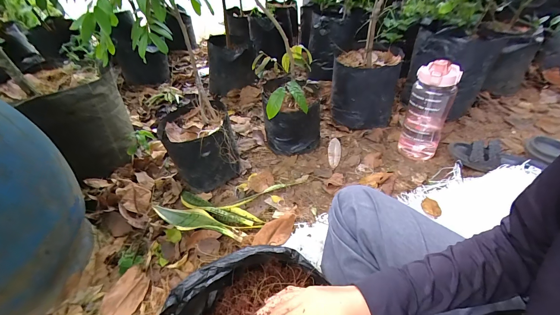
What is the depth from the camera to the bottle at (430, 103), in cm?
80.7
